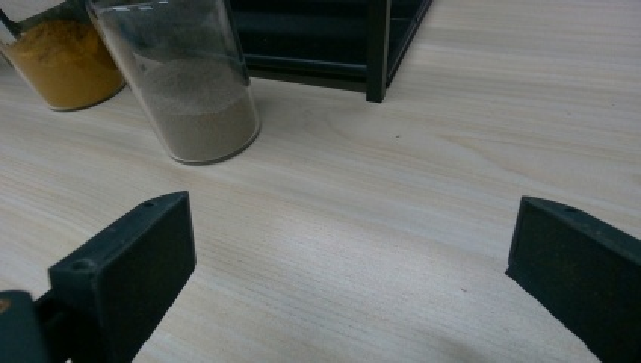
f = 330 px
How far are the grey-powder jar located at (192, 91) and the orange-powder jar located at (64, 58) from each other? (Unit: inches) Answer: Straight line: 6.2 inches.
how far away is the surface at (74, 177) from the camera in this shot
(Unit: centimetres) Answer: 23.0 centimetres, roughly.
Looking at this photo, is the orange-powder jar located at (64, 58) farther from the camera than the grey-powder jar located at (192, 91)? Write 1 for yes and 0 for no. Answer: 1
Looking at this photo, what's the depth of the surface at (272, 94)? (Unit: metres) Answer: Depth: 0.285 metres.
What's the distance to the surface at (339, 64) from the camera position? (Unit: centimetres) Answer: Depth: 27.6 centimetres.
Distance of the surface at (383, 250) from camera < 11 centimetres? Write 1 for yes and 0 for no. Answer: 0
